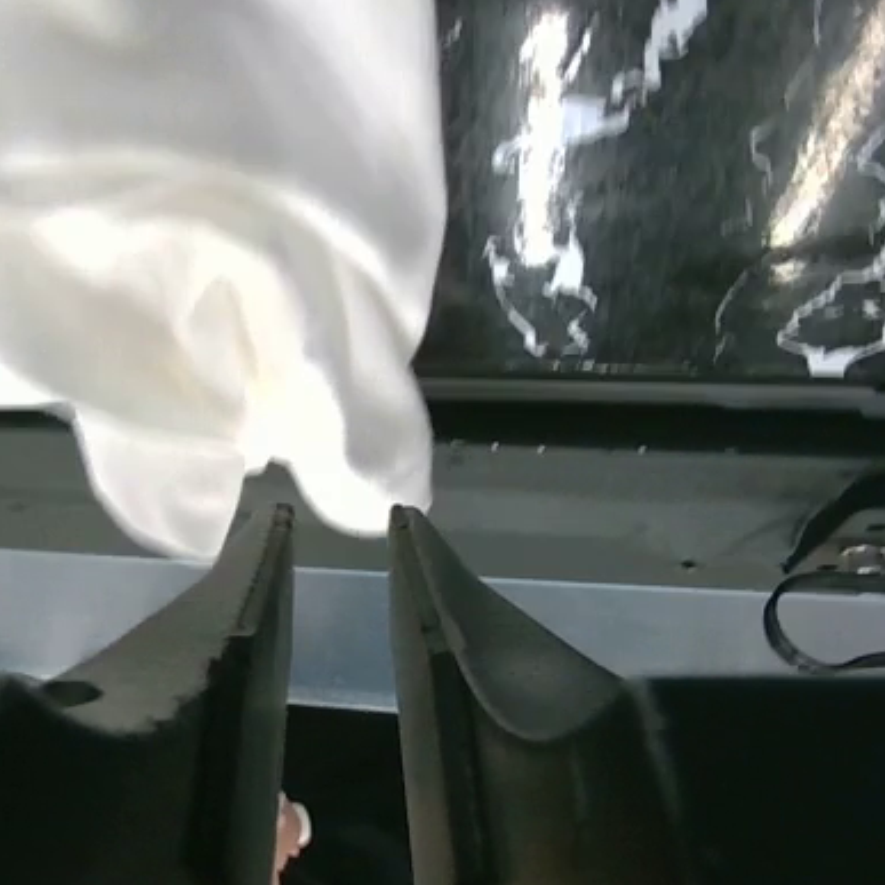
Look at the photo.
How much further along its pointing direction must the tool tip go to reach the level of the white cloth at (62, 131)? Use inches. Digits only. 1.1
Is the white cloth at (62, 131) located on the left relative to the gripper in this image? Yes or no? yes
